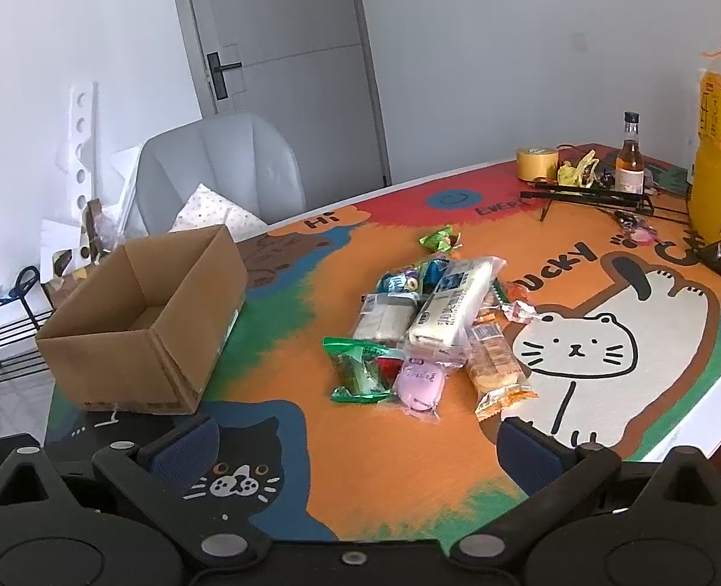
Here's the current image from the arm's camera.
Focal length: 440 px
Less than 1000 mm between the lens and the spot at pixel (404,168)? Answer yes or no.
no

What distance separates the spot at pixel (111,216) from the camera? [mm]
around 1742 mm

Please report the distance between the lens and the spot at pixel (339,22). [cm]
around 191.6 cm

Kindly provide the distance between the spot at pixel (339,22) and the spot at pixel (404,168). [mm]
around 839 mm

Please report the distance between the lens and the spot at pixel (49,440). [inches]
around 14.3 in

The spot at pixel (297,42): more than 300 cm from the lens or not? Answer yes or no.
no

